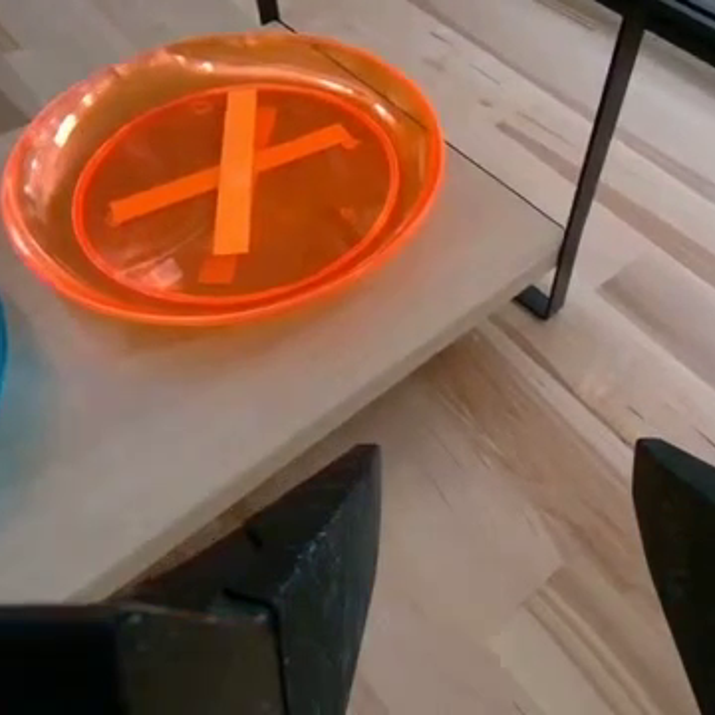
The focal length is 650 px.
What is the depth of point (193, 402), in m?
0.196
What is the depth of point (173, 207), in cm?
23.8
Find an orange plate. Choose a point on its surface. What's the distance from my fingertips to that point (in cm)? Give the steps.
Where the fingertips would meet: at (511, 471), depth ≈ 10.9 cm
Orange plate: at (223, 175), depth ≈ 24.9 cm
Ahead = object depth - fingertip depth = 24.9 - 10.9 = 14.0 cm
Right of the fingertips ≈ -9.7 cm
Down from the fingertips ≈ -8.9 cm
Total distance = sqrt(ahead^2 + right^2 + down^2) = sqrt(14.0^2 + (-9.7)^2 + (-8.9)^2) = 19.2 cm
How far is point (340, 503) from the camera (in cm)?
8.1
